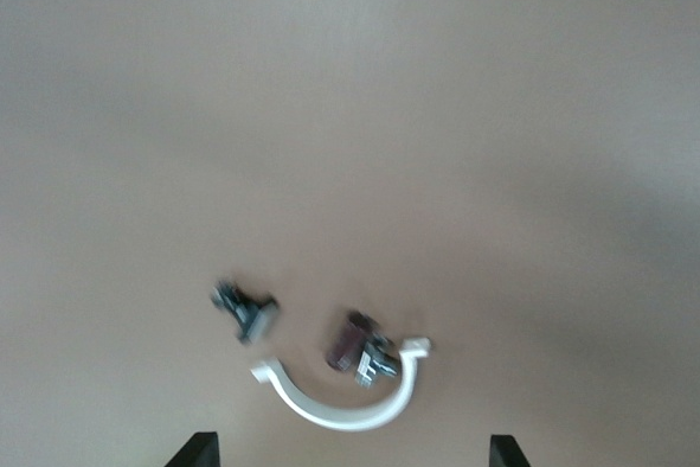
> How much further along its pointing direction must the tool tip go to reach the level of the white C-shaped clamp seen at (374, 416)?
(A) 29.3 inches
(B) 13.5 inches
(B)
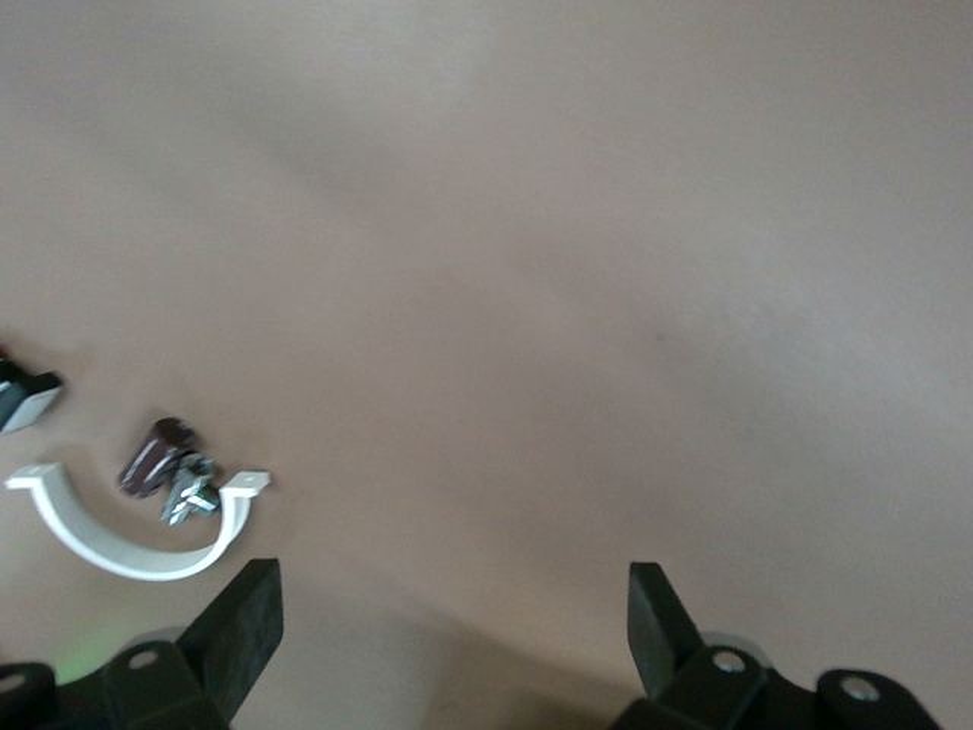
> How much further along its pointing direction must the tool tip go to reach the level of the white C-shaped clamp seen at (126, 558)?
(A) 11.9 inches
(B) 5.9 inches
(A)
